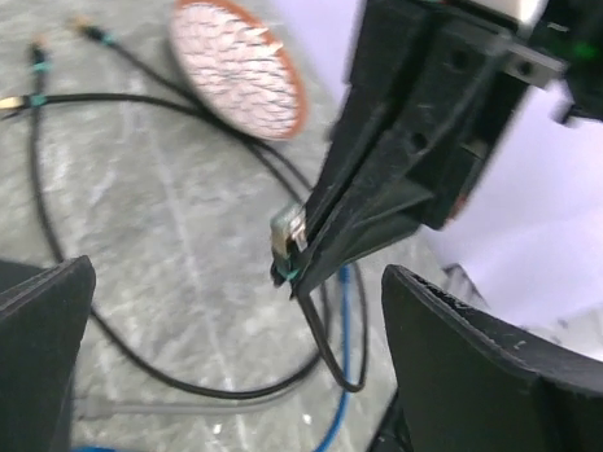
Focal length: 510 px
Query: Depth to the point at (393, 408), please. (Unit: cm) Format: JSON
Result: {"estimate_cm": 57.8}
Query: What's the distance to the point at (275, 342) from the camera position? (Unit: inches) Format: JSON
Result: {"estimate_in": 19.2}
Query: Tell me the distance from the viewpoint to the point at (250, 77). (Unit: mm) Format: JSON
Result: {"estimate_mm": 638}
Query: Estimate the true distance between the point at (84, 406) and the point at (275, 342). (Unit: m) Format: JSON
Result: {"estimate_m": 0.199}
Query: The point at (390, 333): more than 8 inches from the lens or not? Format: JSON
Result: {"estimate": false}
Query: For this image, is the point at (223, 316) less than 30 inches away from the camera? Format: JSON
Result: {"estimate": true}
